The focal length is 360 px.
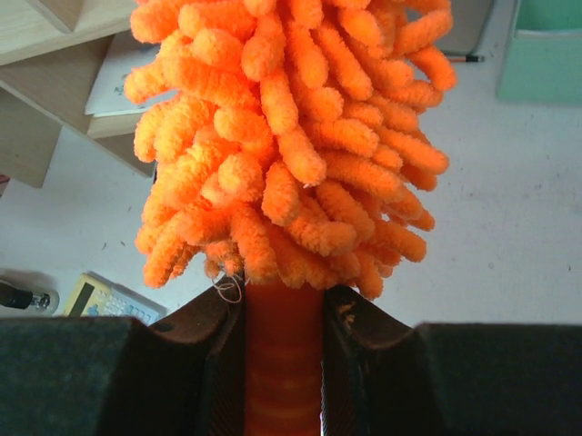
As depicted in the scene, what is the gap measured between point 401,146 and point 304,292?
50mm

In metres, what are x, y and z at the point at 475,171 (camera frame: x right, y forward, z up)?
(0.202, 0.392, 0.056)

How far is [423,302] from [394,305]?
0.029 m

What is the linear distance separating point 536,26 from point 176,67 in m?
0.436

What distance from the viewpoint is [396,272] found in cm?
38.5

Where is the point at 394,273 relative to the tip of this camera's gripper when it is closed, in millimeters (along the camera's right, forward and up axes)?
(113, 236, -38)

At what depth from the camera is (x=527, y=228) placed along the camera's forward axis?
35.6cm

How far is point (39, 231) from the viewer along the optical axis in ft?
1.979

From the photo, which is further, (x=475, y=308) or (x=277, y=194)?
(x=475, y=308)

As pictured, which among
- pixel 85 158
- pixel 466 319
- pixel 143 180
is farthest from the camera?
pixel 85 158

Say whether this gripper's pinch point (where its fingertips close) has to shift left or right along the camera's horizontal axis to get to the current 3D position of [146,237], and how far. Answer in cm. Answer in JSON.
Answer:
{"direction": "left", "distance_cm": 3.6}

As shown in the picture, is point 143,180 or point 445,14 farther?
point 143,180

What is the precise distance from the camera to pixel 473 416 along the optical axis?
0.030 metres

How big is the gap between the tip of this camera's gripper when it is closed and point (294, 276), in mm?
57

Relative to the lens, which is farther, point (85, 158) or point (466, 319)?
point (85, 158)

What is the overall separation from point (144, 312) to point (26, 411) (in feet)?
1.540

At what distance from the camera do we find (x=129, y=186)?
0.564 meters

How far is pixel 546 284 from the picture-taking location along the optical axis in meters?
0.335

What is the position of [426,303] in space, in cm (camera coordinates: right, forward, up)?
(13.8, 36.5, -8.3)

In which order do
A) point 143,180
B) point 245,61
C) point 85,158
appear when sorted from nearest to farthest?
1. point 245,61
2. point 143,180
3. point 85,158

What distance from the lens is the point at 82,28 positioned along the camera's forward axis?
287mm

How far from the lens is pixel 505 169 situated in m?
0.382

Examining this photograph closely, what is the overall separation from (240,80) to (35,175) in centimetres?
70.4

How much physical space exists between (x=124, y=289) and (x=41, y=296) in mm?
146

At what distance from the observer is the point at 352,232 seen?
9.2cm

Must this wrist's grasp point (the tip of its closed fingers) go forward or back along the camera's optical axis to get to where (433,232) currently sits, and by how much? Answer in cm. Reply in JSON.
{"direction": "forward", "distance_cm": 23.6}

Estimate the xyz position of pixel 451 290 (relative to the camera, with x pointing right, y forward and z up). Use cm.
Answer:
(16.2, 36.1, -6.9)
